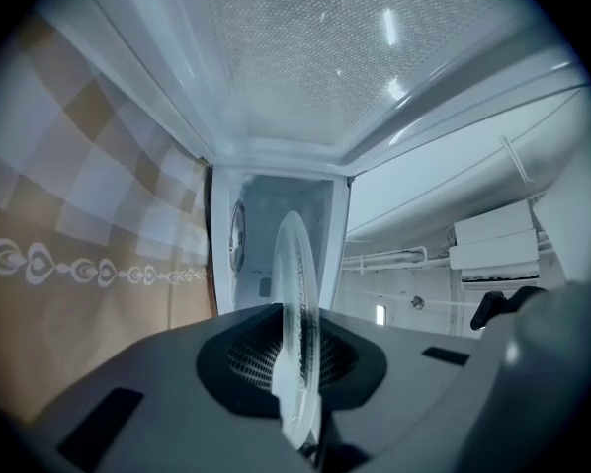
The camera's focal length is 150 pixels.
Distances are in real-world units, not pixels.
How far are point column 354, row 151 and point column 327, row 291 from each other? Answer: In the real scene, point column 354, row 151 and point column 327, row 291 are separated by 24.9 centimeters, point to point.
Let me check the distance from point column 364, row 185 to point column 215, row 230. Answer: The distance from point column 364, row 185 to point column 215, row 230 is 110.8 centimeters.
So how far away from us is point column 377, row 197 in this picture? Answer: Along the camera's viewing axis, point column 377, row 197 is 125.0 centimeters out.
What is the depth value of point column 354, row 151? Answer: Looking through the camera, point column 354, row 151 is about 16.1 centimeters away.
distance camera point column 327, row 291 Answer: Point column 327, row 291 appears at a camera distance of 28.8 centimeters.
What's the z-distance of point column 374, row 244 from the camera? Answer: Measured from the camera, point column 374, row 244 is 327.2 centimeters away.
